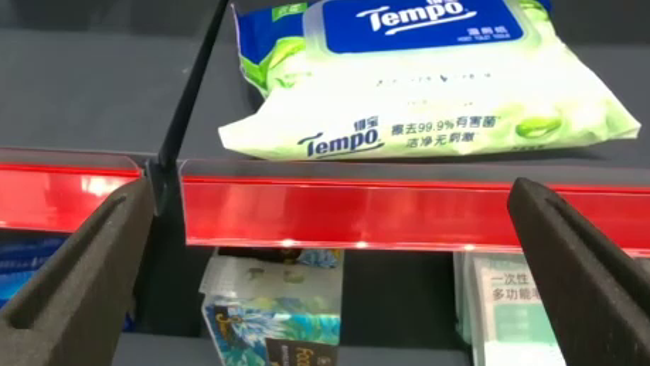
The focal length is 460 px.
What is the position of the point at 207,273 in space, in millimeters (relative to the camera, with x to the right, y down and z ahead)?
(-115, 87, 445)

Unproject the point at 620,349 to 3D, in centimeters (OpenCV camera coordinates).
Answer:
(5.1, 2.9, 8.3)

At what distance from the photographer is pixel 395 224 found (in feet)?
0.805

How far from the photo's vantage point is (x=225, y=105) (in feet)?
0.921

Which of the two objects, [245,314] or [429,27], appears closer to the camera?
[429,27]

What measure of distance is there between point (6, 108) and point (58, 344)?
0.849 feet

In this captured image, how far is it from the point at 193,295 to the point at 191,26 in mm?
412

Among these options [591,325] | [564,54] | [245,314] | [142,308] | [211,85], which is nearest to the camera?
[591,325]

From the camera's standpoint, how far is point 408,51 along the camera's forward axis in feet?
0.789

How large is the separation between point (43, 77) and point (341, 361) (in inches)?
18.29

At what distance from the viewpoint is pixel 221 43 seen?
33.2cm

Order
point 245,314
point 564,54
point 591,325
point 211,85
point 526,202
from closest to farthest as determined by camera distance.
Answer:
point 591,325, point 526,202, point 564,54, point 211,85, point 245,314

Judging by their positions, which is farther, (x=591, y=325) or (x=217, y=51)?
(x=217, y=51)

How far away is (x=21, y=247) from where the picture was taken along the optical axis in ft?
1.720

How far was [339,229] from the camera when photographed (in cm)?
24.6

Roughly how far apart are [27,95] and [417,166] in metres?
0.239

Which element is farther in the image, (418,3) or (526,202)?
(418,3)

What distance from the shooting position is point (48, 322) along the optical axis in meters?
0.075

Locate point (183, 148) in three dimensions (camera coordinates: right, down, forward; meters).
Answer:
(-0.077, -0.019, 0.251)

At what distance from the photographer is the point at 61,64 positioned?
307 mm

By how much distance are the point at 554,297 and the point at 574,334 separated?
0.033 ft

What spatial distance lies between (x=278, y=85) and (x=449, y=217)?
109 millimetres

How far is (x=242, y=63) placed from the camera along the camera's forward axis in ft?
0.858
